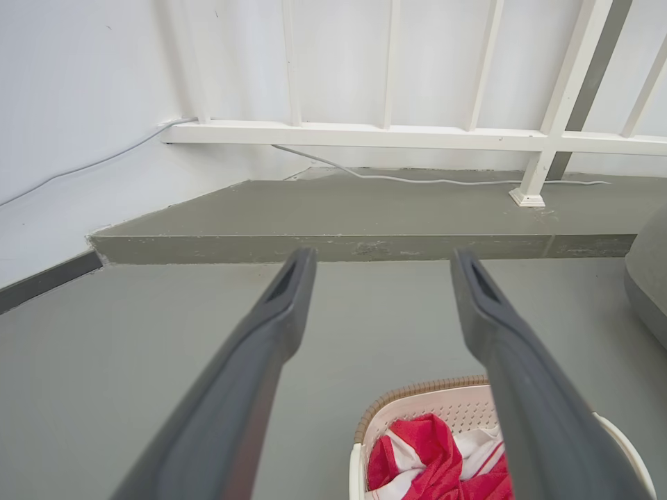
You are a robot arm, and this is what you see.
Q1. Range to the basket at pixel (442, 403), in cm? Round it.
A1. about 41 cm

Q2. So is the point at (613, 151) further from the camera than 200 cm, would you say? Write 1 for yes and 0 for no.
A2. 0

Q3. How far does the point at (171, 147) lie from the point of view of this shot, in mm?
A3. about 756 mm

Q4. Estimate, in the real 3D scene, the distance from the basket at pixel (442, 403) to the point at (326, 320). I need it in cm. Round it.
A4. about 29 cm

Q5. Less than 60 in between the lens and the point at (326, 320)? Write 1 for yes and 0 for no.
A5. 1

